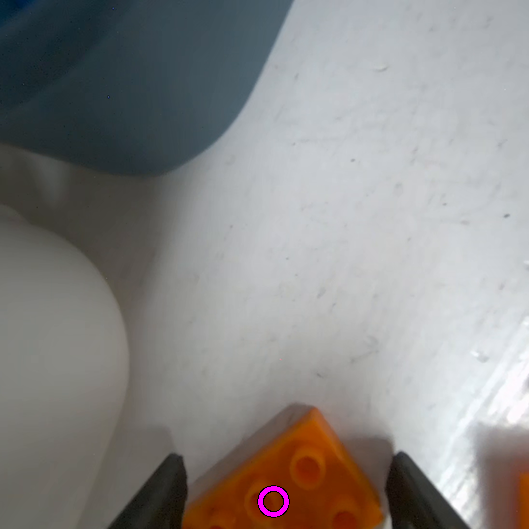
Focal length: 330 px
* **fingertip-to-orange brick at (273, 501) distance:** 0.3 inches
